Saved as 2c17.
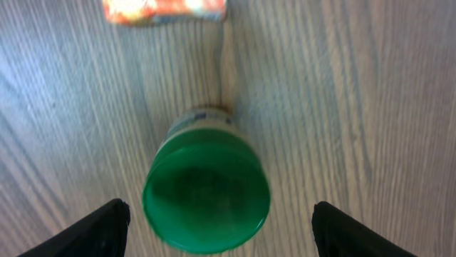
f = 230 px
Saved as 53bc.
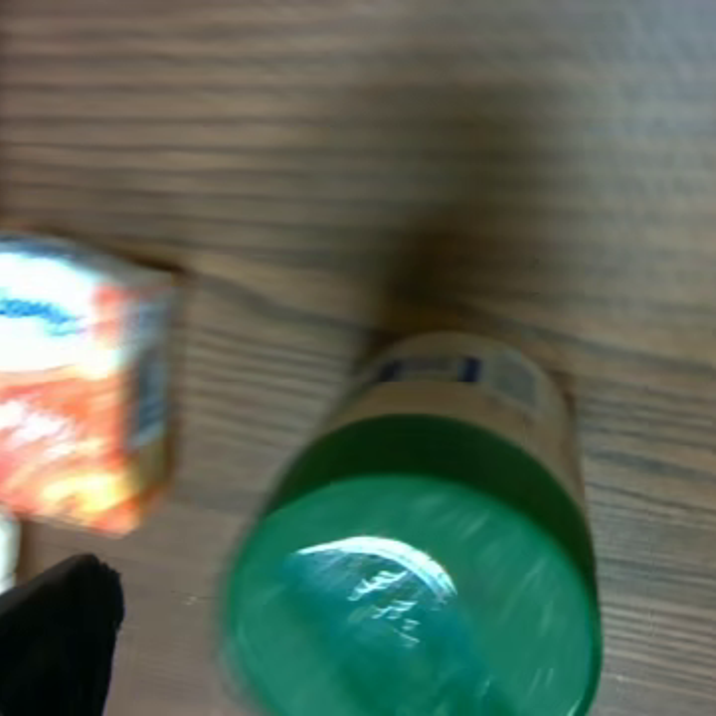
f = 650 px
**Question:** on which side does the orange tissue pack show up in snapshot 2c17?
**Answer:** left

